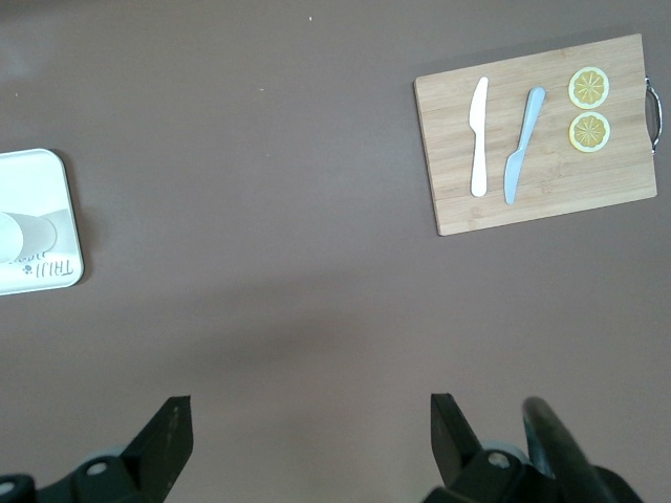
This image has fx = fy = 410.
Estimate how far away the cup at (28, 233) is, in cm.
60.0
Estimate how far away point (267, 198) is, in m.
0.632
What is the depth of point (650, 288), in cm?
62.9
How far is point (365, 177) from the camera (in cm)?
62.4
